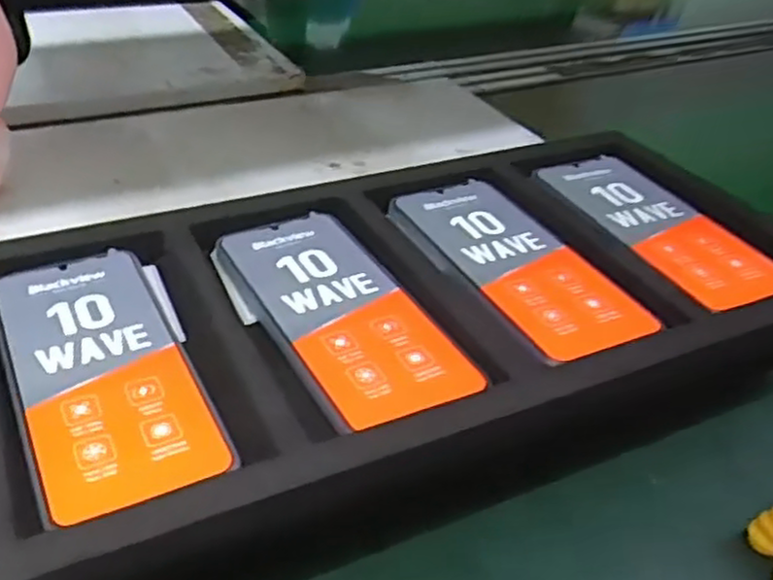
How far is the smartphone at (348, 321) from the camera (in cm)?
38.4
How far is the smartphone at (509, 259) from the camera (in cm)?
42.8
